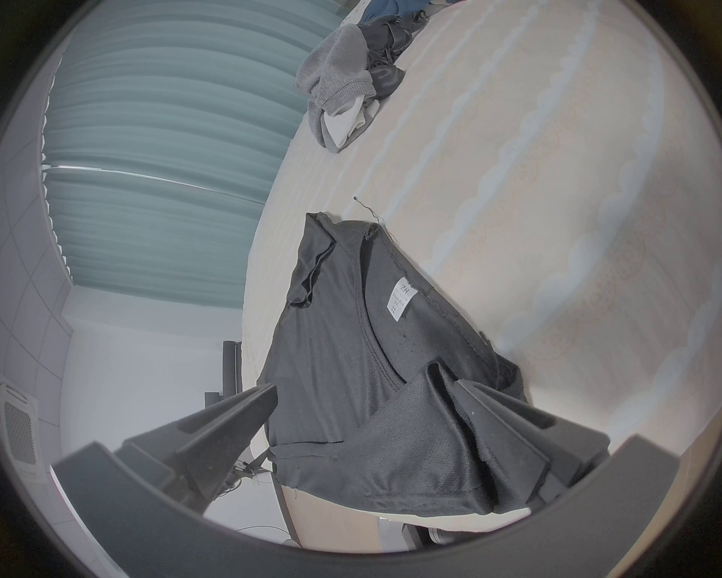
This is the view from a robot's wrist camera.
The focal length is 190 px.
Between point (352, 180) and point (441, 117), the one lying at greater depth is point (352, 180).
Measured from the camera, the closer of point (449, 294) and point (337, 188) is point (449, 294).
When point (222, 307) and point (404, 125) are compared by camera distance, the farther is point (222, 307).
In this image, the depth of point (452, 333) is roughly 11 cm.
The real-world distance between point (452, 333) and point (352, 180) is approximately 24 cm.
